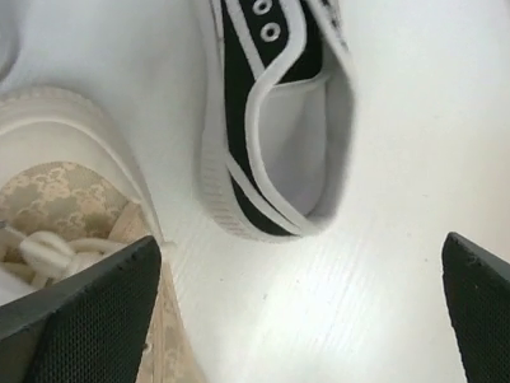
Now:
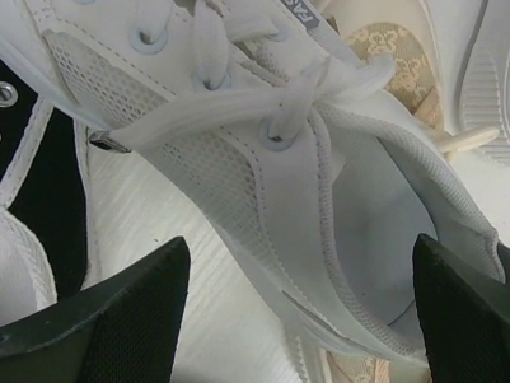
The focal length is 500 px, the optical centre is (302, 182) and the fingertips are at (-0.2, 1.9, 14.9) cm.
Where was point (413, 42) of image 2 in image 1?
[87, 171]
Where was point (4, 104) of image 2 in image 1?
out of view
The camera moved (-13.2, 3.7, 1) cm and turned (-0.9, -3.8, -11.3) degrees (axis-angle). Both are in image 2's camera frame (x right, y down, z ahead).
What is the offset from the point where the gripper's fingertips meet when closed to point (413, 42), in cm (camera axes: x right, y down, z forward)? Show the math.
Same point in image 1: (87, 171)
Lens distortion: small
Corrected for the turn = (87, 171) rotated by (0.9, 3.8, 11.3) degrees = (132, 126)
Shift in x = 132 − 413 = -281 px
Pixels from centre = 132 − 302 = -170 px
Depth = (focal length × move right − pixels from centre × move ahead) / shift = (500 × (-13.2) − (-170) × 1) / (-281) = (-6600 − (-170)) / (-281) = -6430 / (-281) = 22.9 cm
Right of the camera = (x − centre x) × depth / focal length = (413 − 302) × 22.9 / 500 = 5.1 cm
Down from the camera = (y − centre y) × depth / focal length = (42 − 182) × 22.9 / 500 = -6.4 cm
From the fingertips = (right, down, depth) − fingertips = (5.1, -6.4, 22.9) − (-0.2, 1.9, 14.9) = (5.3, -8.3, 8.0) cm
Between the fingers? no
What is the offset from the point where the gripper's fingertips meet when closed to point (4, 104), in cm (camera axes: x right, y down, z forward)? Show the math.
Same point in image 1: out of view, so can't triangulate
Estimated depth ≈ 15.8 cm
Right of the camera = (x − centre x) × depth / focal length = (4 − 302) × 15.8 / 500 = -9.4 cm
Down from the camera = (y − centre y) × depth / focal length = (104 − 182) × 15.8 / 500 = -2.5 cm
From the fingertips = (right, down, depth) − fingertips = (-9.4, -2.5, 15.8) − (-0.2, 1.9, 14.9) = (-9.2, -4.4, 0.9) cm
Between the fingers? no
